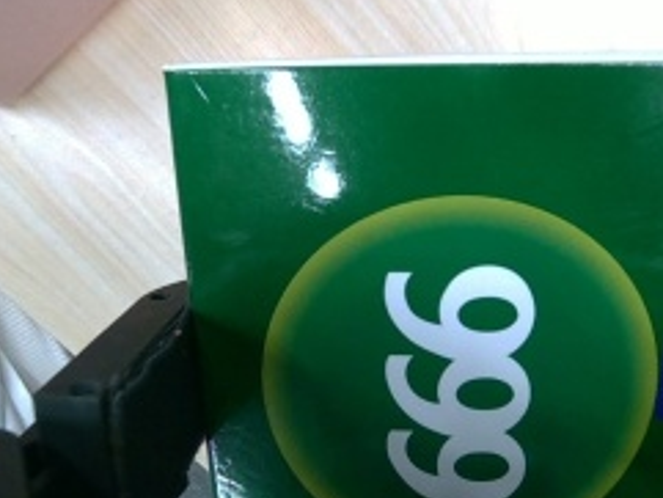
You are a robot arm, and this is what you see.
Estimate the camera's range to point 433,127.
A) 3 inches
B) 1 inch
A)

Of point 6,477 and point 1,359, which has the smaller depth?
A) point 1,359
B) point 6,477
B)

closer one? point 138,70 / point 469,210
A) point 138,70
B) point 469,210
B)

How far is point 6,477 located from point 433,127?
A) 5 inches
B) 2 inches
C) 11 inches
B)

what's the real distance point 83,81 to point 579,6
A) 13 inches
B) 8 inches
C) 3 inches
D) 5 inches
B)

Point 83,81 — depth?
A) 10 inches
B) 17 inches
A)

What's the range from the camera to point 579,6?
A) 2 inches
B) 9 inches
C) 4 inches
B)

